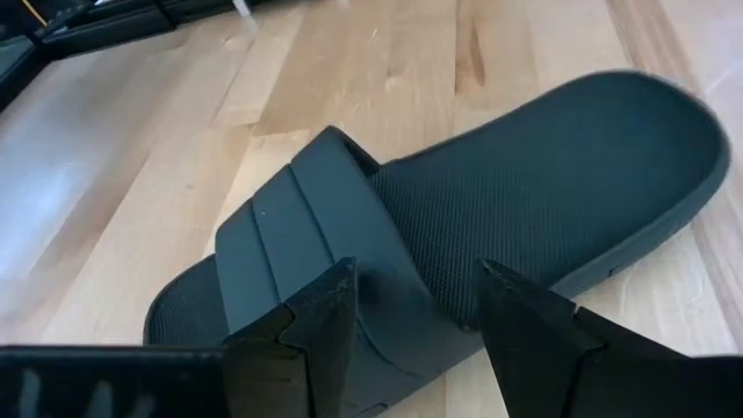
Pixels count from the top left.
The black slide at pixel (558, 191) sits 66 millimeters from the gripper's fingertips.
